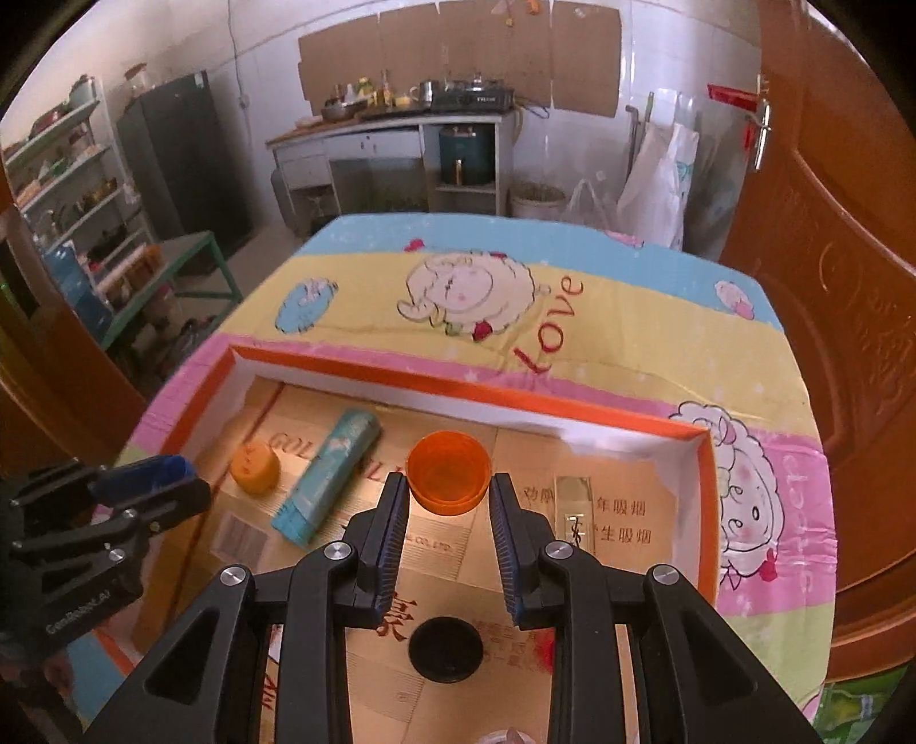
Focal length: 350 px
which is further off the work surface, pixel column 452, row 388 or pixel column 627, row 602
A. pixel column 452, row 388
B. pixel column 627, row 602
B.
